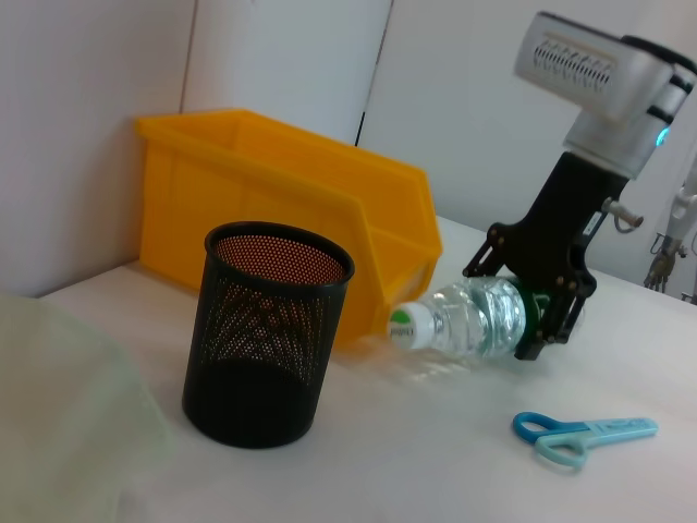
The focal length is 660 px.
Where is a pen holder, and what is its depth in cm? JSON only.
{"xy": [274, 283], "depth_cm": 32.3}
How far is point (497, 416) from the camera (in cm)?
45.4
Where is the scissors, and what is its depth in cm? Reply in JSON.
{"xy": [579, 436], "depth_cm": 43.9}
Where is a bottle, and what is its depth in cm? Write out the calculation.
Pixel: (473, 318)
Edges: (456, 282), (456, 356)
Apparent span = 356 - 282 = 74 px
Real span ≈ 5.4 cm
Depth = focal length * real span / apparent span = 660 * 5.4 / 74 = 48.2 cm
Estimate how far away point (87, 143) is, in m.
0.453
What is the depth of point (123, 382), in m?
0.314
